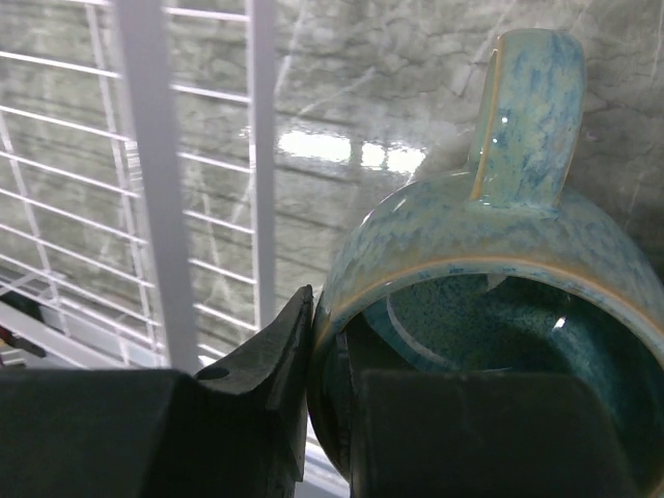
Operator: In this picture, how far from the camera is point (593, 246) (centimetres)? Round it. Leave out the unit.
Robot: 9
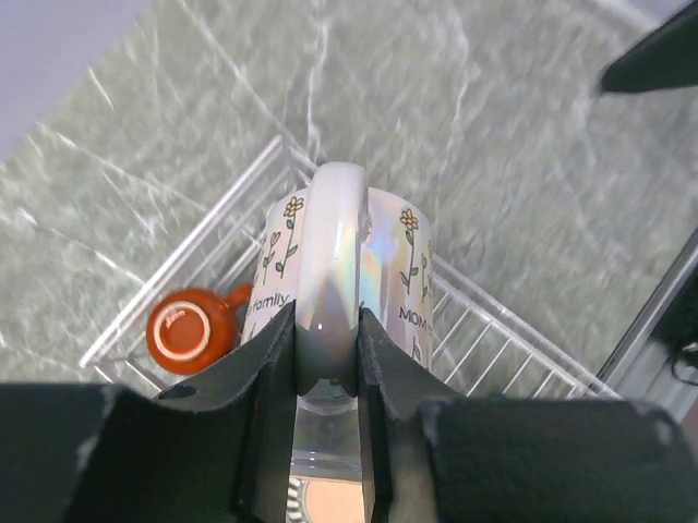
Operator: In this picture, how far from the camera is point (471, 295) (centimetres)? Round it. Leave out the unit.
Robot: 49
